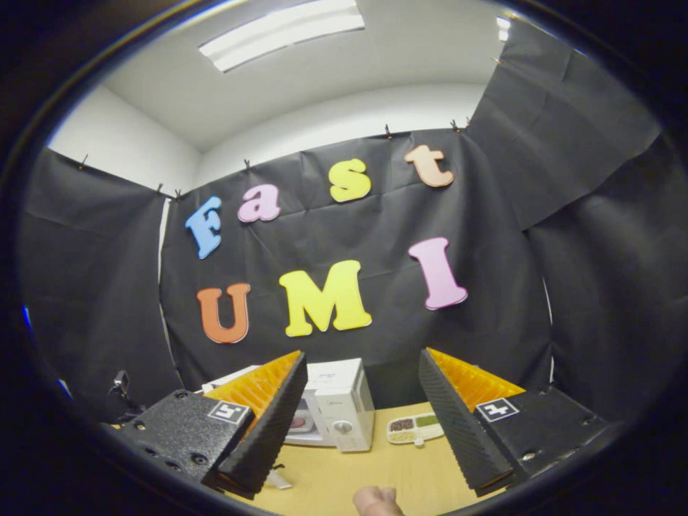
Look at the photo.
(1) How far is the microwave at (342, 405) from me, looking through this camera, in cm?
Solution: about 41.4cm
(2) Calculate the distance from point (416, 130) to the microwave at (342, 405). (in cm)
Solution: about 146.3cm
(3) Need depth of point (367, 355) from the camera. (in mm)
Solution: about 838mm
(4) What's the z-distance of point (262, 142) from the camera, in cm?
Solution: about 171.8cm
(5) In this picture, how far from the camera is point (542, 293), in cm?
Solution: about 69.0cm
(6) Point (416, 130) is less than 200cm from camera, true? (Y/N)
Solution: Y
